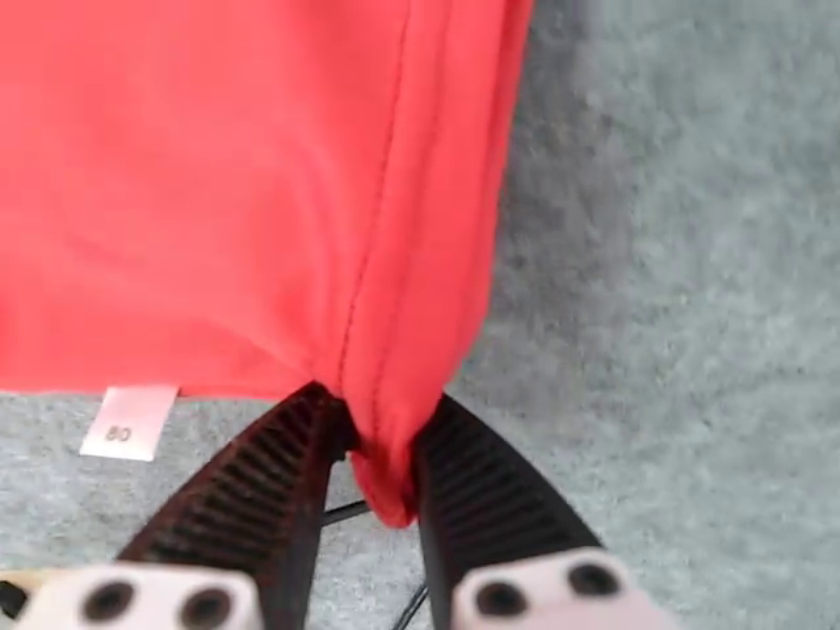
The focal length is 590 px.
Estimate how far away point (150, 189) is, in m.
0.142
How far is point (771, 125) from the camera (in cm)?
14.3
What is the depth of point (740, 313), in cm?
16.3
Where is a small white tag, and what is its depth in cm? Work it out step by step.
Location: (126, 427)
Opposite edges: (100, 410), (160, 433)
Apparent size = √((160 − 100)² + (433 − 410)²) = 64 px
Real size ≈ 1.8 cm
Distance from the camera = focal length × real size / apparent size = 590 × 1.8 / 64 = 16.6 cm
